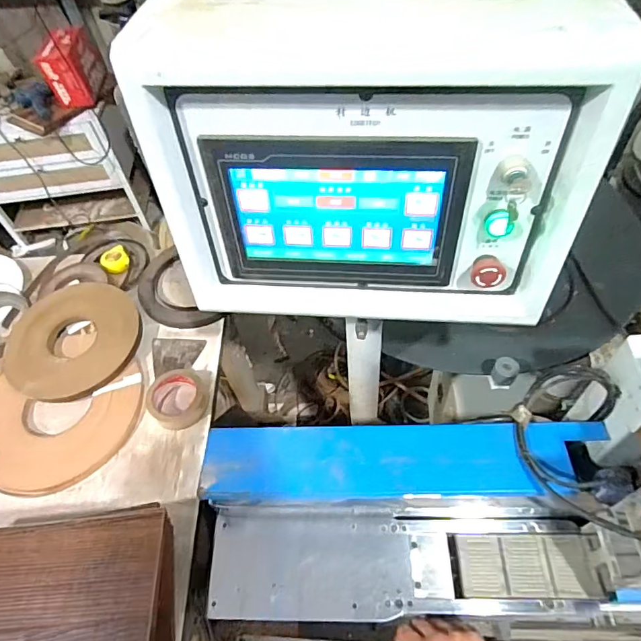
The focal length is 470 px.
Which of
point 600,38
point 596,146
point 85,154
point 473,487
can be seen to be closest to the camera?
point 600,38

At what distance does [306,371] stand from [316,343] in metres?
0.161

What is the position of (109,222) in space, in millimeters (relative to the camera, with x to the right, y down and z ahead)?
(-1060, -493, 2354)

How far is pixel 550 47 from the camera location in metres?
0.360

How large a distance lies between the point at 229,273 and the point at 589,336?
687mm

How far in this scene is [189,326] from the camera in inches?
38.56

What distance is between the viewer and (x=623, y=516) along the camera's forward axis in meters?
0.546

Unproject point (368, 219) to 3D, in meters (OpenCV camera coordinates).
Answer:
(0.053, -0.113, 0.518)

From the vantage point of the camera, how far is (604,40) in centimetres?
34.8

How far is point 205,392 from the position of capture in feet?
2.839

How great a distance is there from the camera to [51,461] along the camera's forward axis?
822mm

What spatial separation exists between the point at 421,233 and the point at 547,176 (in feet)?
0.450

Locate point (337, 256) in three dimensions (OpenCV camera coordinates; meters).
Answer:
(0.020, -0.078, 0.560)

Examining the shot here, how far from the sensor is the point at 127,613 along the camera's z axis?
22.14 inches

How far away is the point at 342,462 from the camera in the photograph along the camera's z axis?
657mm

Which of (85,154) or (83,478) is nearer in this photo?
(83,478)

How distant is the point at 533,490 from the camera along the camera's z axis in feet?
2.040

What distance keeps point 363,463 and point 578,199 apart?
43.5 centimetres

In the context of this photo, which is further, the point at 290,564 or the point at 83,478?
the point at 83,478

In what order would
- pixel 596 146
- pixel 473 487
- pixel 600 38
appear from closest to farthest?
1. pixel 600 38
2. pixel 596 146
3. pixel 473 487

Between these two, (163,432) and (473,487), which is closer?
(473,487)

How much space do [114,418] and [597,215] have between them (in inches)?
38.93

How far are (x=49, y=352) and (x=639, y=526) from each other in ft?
3.222
